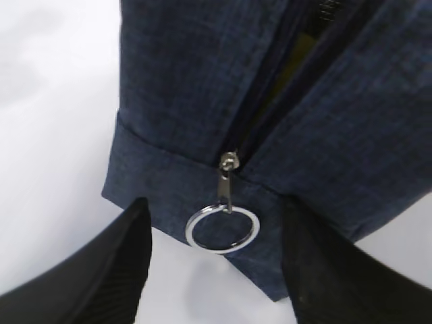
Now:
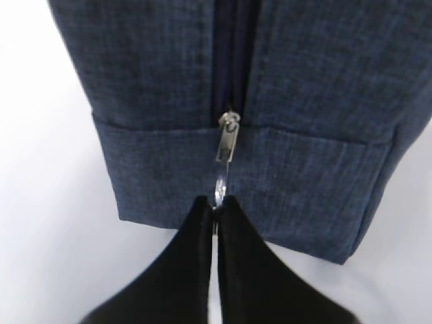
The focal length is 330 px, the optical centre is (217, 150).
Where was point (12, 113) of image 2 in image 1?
[57, 84]
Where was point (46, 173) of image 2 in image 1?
[79, 135]
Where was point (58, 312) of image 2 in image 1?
[73, 239]
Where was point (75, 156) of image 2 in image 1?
[105, 126]
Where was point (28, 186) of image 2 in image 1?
[62, 143]
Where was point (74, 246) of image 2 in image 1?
[94, 193]
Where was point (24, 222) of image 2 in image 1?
[55, 169]
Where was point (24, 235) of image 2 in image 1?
[54, 179]
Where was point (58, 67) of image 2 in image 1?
[102, 54]
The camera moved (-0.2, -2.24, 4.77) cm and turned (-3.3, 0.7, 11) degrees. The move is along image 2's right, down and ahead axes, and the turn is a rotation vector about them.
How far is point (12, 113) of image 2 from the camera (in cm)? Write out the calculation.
In image 1: (57, 84)
Lens distortion: small
Corrected for the turn = (57, 84) rotated by (3.3, -0.7, -11) degrees = (39, 97)
Disparity in x = 39 - 12 = 27 px
Pixels from centre = 39 - 217 = -178 px
Depth = (focal length × move right - pixels from centre × move ahead) / disparity = (330 × (-0.2) - (-178) × 4.77) / 27 = (-66 - (-849.06)) / 27 = 783.06 / 27 = 29.0 cm
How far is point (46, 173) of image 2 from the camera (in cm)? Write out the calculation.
In image 1: (79, 135)
Lens distortion: small
Corrected for the turn = (79, 135) rotated by (3.3, -0.7, -11) degrees = (72, 143)
Disparity in y = 143 - 173 = -30 px
Pixels from centre = 143 - 150 = -7 px
Depth = (focal length × move down - pixels from centre × move ahead) / disparity = (330 × (-2.24) - (-7) × 4.77) / (-30) = (-739.2 - (-33.39)) / (-30) = -705.81 / (-30) = 23.5 cm
